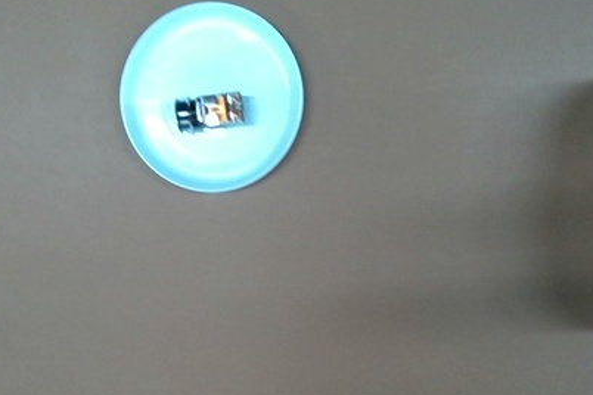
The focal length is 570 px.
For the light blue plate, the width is 7 inches.
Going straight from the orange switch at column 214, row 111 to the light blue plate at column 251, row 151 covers 2 inches.
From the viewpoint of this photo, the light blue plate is 23 inches away.
